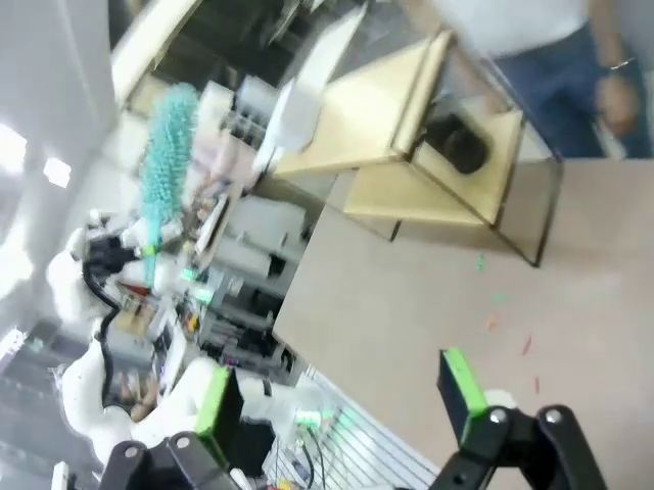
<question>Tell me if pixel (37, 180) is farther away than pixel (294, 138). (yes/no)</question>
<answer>Yes.</answer>
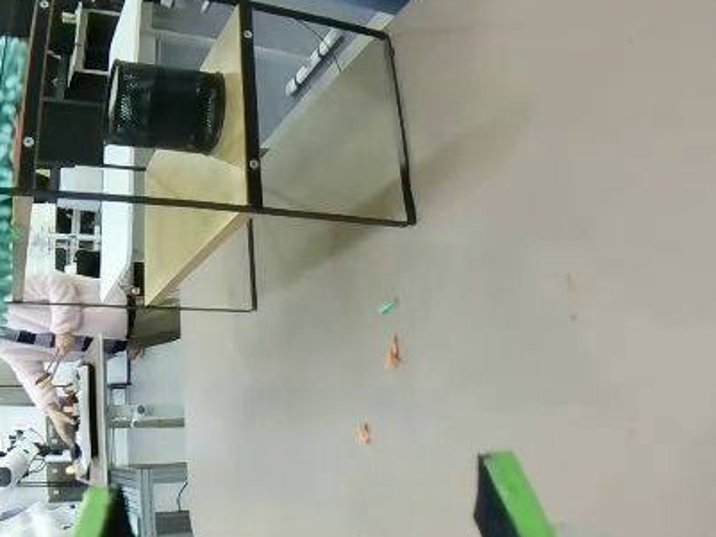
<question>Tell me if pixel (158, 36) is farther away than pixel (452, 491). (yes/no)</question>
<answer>Yes.</answer>
